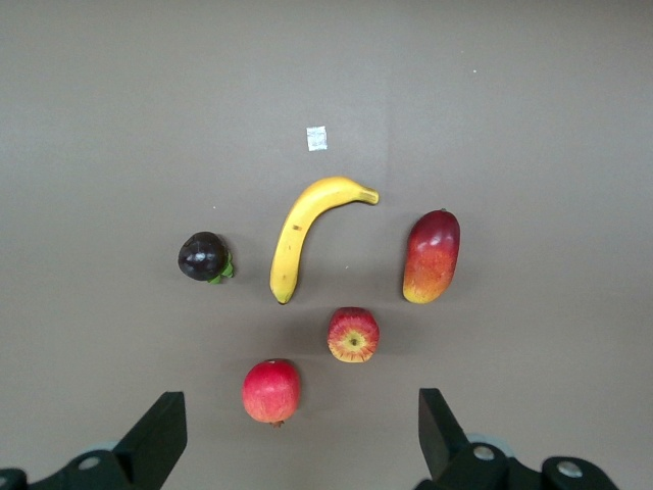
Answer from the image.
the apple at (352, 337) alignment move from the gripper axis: Right by 3.8 centimetres; down by 7.4 centimetres
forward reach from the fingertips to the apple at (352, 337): 31.8 centimetres
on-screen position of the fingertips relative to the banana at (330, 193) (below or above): Below
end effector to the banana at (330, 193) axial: 33.7 centimetres
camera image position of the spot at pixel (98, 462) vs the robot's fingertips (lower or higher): Lower
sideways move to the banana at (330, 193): Right by 1.0 centimetres
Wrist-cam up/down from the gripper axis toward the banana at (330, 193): Up
